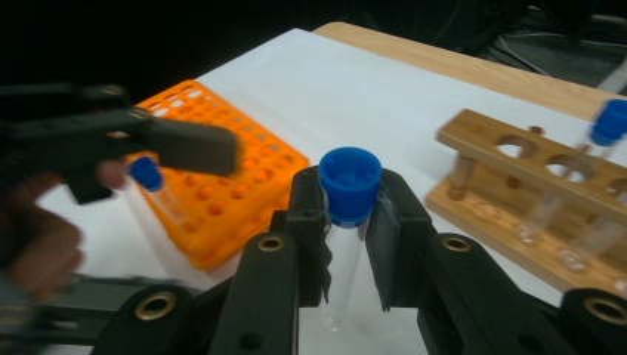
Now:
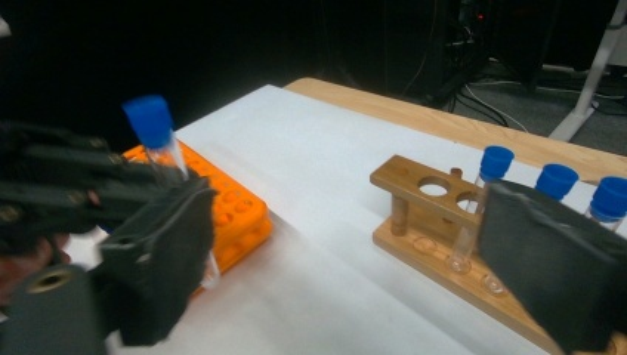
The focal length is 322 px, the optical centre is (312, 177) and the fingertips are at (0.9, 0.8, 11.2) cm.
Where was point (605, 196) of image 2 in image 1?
out of view
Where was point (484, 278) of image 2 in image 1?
[558, 252]
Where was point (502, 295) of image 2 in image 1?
[580, 271]
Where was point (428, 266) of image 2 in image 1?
[490, 235]
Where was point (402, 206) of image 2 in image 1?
[468, 167]
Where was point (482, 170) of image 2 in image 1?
[596, 130]
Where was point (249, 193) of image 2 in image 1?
[288, 147]
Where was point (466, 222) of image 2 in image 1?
[563, 192]
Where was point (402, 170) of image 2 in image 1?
[476, 127]
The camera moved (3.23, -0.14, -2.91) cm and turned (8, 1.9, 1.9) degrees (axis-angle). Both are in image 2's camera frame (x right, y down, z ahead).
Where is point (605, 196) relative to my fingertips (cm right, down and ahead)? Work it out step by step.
Same point in image 1: out of view, so can't triangulate
Depth by eye ≈ 15.6 cm
Right of the camera ≈ 14.4 cm
Down from the camera ≈ 0.9 cm
From the fingertips = (right, down, depth) − fingertips = (14.4, 0.9, 15.6) − (0.9, 0.8, 11.2) = (13.5, 0.1, 4.4) cm
If I closed now, would that point be between the fingertips? no
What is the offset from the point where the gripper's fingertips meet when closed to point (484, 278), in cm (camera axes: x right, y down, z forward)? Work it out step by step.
Same point in image 1: (558, 252)
Lens distortion: small
Corrected for the turn = (558, 252) rotated by (-8, -1.9, -1.9) degrees = (554, 290)
Parallax in x = 554 − 484 = 70 px
Pixels from centre = 554 − 312 = 242 px
Depth = (focal length × move right − pixels from centre × move ahead) ÷ parallax = (322 × 3.23 − 242 × (-2.91)) ÷ 70 = (1040.06 − (-704.22)) ÷ 70 = 1744.28 ÷ 70 = 24.9 cm
Right of the camera = (x − centre x) × depth ÷ focal length = (484 − 312) × 24.9 ÷ 322 = 13.3 cm
Down from the camera = (y − centre y) × depth ÷ focal length = (278 − 177) × 24.9 ÷ 322 = 7.8 cm
From the fingertips = (right, down, depth) − fingertips = (13.3, 7.8, 24.9) − (0.9, 0.8, 11.2) = (12.4, 7.0, 13.7) cm
If I closed now, would that point be between the fingertips? no
